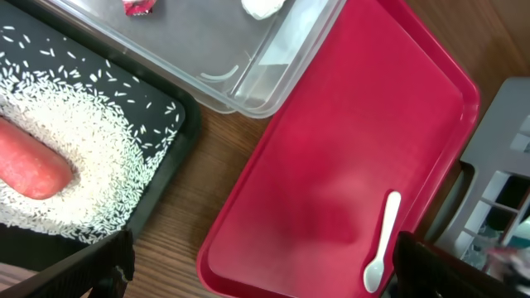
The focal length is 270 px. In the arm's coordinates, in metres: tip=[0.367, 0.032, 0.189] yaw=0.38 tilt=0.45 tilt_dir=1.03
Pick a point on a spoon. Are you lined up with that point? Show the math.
Spoon: at (374, 270)
Spot straight below the gripper: (194, 147)
Offset right in the picture ≈ 0.254 m
Offset up in the picture ≈ -0.199 m
Picture right, in the arm's axes = (cos(yaw), sin(yaw)) = (cos(0.38), sin(0.38)) = (0.929, 0.371)
Picture up, in the arm's axes = (-sin(yaw), cos(yaw)) = (-0.371, 0.929)
Move = offset right × picture right + offset up × picture up = 0.254 × (0.929, 0.371) + (-0.199) × (-0.371, 0.929) = (0.310, -0.091) m
Target = tip + move = (0.367, 0.032) + (0.310, -0.091) = (0.677, -0.059) m
Length of the move = √(0.310² + (-0.091)²) = 0.323 m
Lined up (within 0.02 m)? 0.323 ≥ 0.02, so no
